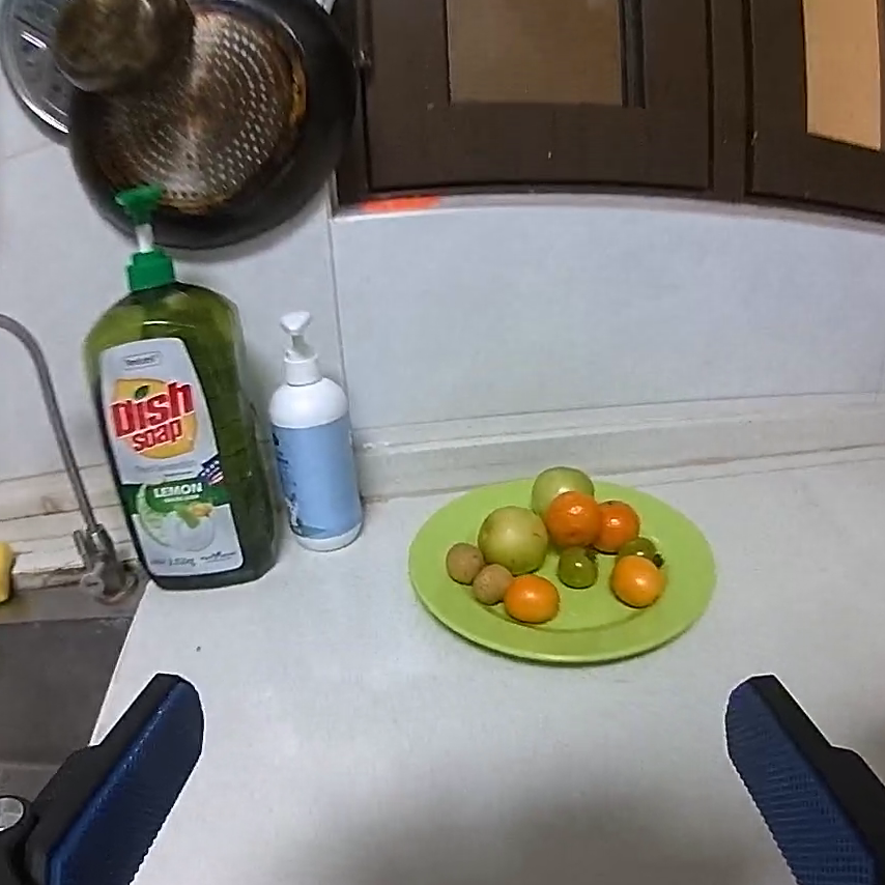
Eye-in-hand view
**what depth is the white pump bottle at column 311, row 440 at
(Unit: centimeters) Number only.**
45.1

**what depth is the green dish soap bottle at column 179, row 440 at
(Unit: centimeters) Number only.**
39.7

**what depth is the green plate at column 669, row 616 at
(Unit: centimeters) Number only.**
39.5

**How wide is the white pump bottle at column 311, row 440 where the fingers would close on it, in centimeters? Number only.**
5.8

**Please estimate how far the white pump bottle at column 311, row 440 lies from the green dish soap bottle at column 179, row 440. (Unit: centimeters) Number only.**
9.7

